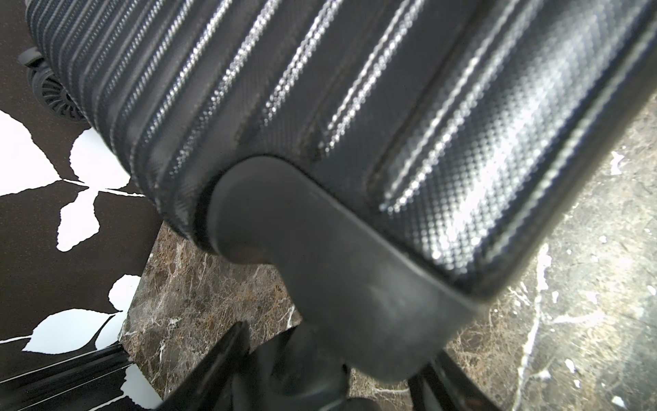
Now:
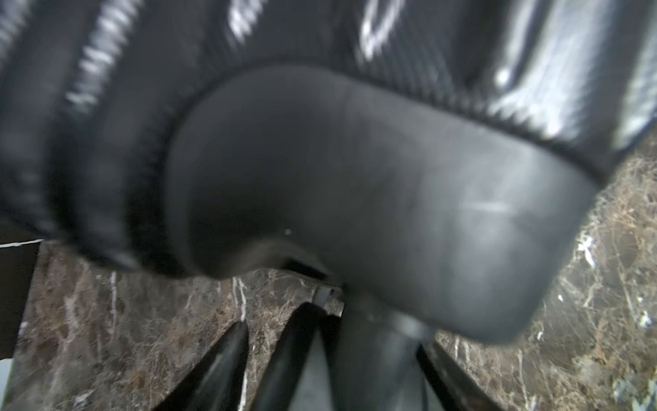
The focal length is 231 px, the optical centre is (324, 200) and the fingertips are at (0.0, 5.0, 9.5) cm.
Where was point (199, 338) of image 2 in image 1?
[258, 305]
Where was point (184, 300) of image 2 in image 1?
[253, 270]
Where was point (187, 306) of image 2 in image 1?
[254, 275]
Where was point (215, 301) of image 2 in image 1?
[276, 278]
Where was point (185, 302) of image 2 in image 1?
[254, 272]
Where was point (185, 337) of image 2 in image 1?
[248, 301]
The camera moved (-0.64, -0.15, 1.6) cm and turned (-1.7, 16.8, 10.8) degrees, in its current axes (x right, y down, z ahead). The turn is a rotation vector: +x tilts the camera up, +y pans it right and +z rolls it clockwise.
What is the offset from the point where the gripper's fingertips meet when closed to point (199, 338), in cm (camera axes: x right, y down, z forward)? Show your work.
In image 1: (258, 305)
Lens distortion: small, but non-square pixels can throw off triangulation
Depth: about 26.8 cm
Right of the camera: about -14.5 cm
Down from the camera: about 15.1 cm
From the fingertips = (right, down, depth) - fingertips = (-14.5, 15.1, 26.8) - (0.0, 5.0, 9.5) = (-14.5, 10.1, 17.3) cm
Between the fingers? no
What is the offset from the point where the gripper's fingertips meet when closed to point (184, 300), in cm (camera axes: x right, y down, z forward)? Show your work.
In image 1: (253, 270)
Lens distortion: small
Without the rotation = (253, 270) rotated by (1.7, -16.8, -10.8) degrees = (187, 292)
Parallax in y = 292 - 300 = -8 px, too small to triangulate
Depth: about 27.4 cm
Right of the camera: about -16.6 cm
Down from the camera: about 11.2 cm
From the fingertips = (right, down, depth) - fingertips = (-16.6, 11.2, 27.4) - (0.0, 5.0, 9.5) = (-16.6, 6.2, 17.9) cm
Between the fingers? no
